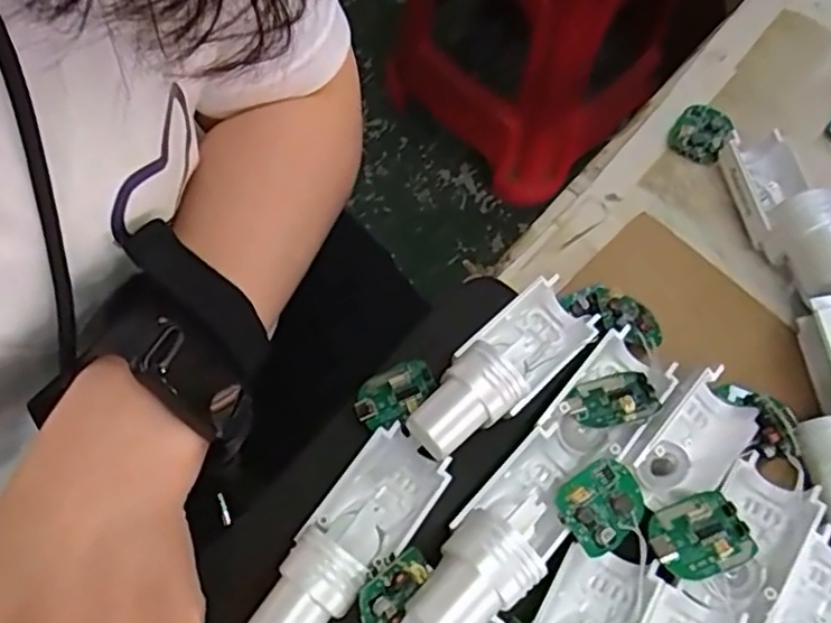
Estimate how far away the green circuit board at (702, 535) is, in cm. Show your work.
Edges: (659, 561), (745, 522)
Actual size ≈ 3.4 cm
Apparent size = √((745 − 659)² + (561 − 522)²) = 94 px
Focal length ≈ 710 px
Distance from the camera = focal length × actual size / apparent size = 710 × 3.4 / 94 = 25.7 cm
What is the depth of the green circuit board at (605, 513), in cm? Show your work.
Edges: (569, 530), (635, 478)
Actual size ≈ 3.2 cm
Apparent size = √((635 − 569)² + (530 − 478)²) = 84 px
Distance from the camera = focal length × actual size / apparent size = 710 × 3.2 / 84 = 27.0 cm
